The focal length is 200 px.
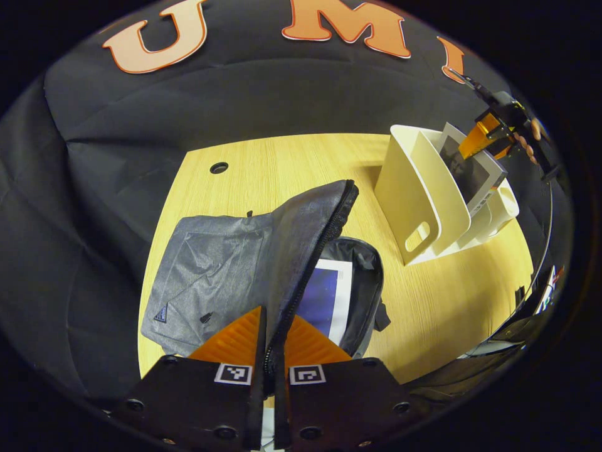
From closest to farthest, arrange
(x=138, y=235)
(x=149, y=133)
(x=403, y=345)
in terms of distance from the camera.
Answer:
(x=403, y=345), (x=149, y=133), (x=138, y=235)

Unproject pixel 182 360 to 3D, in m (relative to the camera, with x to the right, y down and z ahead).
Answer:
(-0.047, 0.066, 0.056)

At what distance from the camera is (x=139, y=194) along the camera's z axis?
1.760ft

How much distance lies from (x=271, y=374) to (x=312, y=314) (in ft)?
0.731

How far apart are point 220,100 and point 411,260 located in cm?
61.5

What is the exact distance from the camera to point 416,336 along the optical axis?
0.897 feet

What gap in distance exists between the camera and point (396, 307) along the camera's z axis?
30.7cm

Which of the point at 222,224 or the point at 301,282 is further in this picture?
the point at 222,224

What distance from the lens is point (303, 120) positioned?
53.6 cm

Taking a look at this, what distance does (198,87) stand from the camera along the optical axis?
0.339m

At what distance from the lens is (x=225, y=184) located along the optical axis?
0.480 m

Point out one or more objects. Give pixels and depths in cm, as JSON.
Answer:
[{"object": "blue cover", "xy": [325, 298], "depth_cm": 28.7}, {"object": "light wooden table", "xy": [269, 164], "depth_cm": 52.2}, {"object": "grey fabric schoolbag", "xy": [219, 263], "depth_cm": 31.8}]

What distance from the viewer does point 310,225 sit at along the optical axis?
128mm

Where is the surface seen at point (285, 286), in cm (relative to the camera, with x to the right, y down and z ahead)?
(-0.8, 4.1, 11.4)

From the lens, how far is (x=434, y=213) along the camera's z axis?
26.6 centimetres

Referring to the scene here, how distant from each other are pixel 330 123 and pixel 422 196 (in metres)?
0.430

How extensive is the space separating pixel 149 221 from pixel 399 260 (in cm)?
72.3

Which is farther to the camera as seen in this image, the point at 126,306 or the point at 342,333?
the point at 126,306
